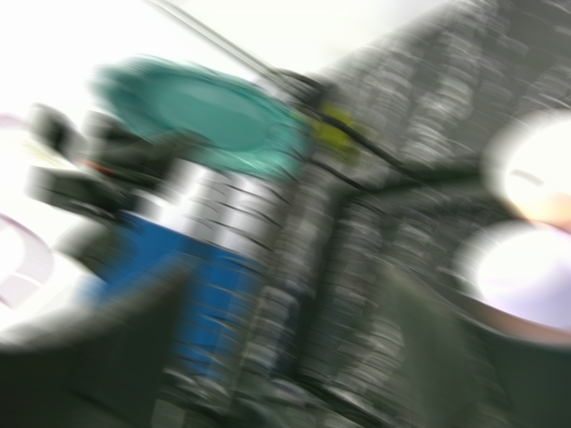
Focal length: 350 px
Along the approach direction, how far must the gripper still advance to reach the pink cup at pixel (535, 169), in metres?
0.073 meters
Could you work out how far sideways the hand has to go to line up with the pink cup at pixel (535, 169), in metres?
0.149 meters right
